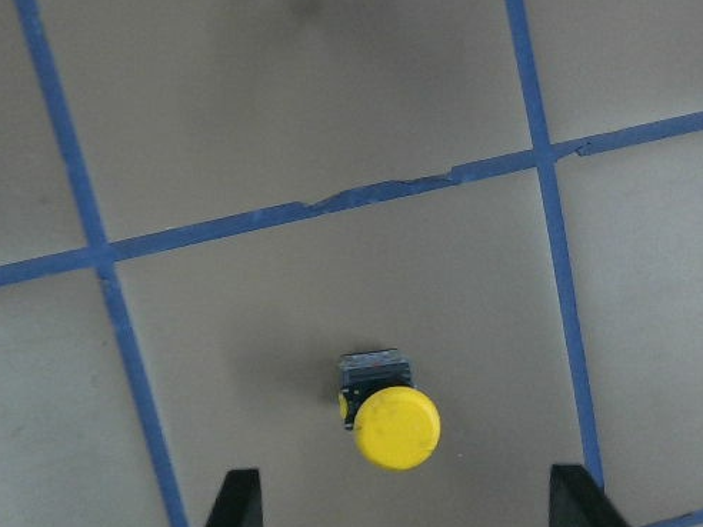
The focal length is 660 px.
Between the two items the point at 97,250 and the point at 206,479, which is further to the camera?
the point at 206,479

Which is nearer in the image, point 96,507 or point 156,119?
point 156,119

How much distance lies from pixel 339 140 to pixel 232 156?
0.181 feet

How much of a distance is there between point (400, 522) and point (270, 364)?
0.400ft

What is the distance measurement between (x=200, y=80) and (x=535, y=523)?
0.31 meters

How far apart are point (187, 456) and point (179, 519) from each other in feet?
0.12

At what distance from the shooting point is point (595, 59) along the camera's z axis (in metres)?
0.35

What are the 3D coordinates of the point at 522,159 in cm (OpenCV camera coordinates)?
(9.2, -5.6, 35.6)

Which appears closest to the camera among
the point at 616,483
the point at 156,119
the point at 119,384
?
the point at 156,119

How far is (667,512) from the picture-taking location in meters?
0.41

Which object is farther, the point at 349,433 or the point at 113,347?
the point at 349,433

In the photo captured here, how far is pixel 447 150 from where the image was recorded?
1.149 feet

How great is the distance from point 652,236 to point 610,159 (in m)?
0.05

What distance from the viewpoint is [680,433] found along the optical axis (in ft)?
1.30

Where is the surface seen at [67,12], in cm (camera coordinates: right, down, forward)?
(-13.5, -12.0, 31.6)

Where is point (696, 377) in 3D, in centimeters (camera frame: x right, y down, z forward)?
(20.4, 6.8, 39.2)

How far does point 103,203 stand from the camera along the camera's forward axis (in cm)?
33.3

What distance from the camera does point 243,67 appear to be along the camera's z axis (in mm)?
330

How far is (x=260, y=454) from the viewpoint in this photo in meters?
0.37

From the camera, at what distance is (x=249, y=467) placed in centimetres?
36.8

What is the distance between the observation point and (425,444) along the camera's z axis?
29.5cm

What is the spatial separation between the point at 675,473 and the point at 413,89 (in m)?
0.28

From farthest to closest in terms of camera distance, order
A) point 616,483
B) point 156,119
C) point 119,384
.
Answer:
point 616,483
point 119,384
point 156,119
